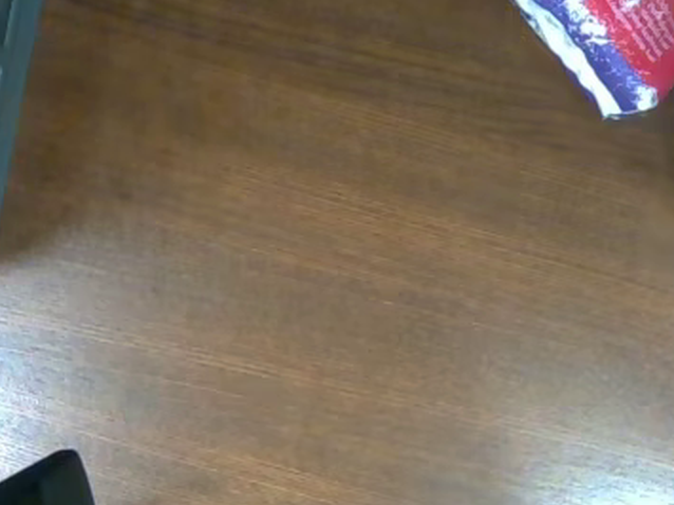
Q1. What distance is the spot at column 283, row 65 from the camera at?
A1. Maybe 35.1 centimetres.

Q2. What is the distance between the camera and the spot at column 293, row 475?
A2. The spot at column 293, row 475 sits about 37.3 centimetres away.

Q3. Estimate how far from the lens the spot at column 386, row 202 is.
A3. Close to 35.4 centimetres.

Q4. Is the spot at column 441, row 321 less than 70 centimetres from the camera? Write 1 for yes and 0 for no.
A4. 1

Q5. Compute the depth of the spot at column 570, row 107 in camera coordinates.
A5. Estimated at 34.1 centimetres.

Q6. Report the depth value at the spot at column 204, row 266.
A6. Close to 36.5 centimetres.

